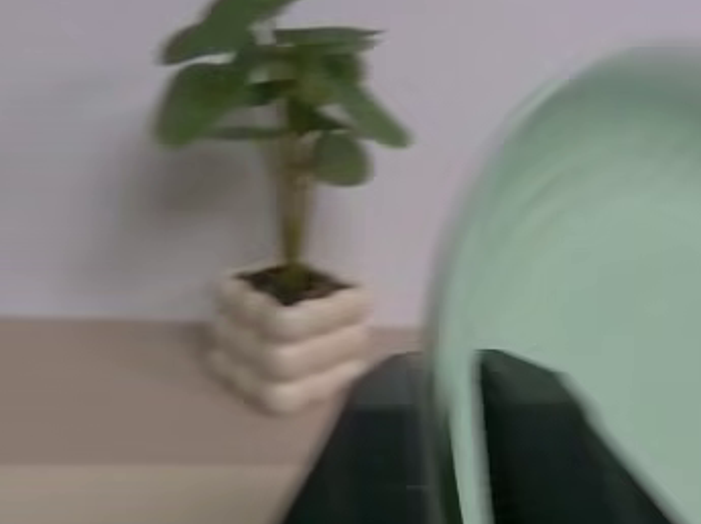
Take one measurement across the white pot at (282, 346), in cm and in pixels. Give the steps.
Actual size ≈ 10.9 cm
Opposite edges: (211, 340), (367, 355)
Size in pixels = √((367 - 211)² + (355 - 340)²) = 157 px
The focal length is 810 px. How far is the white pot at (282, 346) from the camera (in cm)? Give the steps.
Depth = focal length · actual size / size in pixels = 810 · 10.9 / 157 = 56.2 cm
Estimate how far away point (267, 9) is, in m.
0.47
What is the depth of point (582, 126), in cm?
14.9
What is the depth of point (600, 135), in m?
0.15
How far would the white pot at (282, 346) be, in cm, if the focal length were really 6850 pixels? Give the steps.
Depth = focal length · actual size / size in pixels = 6850 · 10.9 / 157 = 475.6 cm
